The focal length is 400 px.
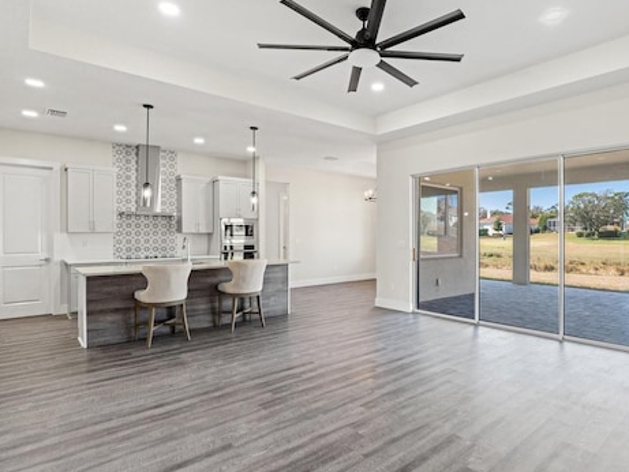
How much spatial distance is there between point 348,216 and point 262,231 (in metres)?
3.04

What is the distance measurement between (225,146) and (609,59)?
6064mm

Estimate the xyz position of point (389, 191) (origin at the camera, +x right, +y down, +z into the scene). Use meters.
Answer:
(1.32, -0.77, 6.81)

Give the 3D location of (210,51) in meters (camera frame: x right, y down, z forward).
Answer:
(-1.05, -1.92, 4.29)

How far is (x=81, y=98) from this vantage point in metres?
5.16

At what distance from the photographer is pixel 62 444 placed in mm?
2667

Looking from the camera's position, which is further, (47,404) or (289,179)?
(289,179)

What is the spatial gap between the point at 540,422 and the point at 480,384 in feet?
2.35

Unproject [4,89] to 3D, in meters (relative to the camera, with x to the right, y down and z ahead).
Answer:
(-3.41, -1.64, 4.90)

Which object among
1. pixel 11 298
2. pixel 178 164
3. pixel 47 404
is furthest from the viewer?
pixel 178 164

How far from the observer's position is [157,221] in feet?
26.7

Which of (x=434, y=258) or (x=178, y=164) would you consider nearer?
(x=434, y=258)

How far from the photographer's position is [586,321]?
4.68m

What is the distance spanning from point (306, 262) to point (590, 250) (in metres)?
6.67

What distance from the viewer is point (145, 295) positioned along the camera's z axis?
4.97 metres

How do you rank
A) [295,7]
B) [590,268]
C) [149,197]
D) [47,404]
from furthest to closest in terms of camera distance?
[149,197]
[590,268]
[47,404]
[295,7]

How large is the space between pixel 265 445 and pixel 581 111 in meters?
4.71

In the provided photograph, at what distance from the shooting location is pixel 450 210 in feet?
20.4

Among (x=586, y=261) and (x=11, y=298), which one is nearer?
(x=586, y=261)

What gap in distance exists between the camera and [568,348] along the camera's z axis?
4196 mm

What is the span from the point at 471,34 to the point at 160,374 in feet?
14.2

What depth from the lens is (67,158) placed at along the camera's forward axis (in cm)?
720

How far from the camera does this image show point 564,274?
15.0ft
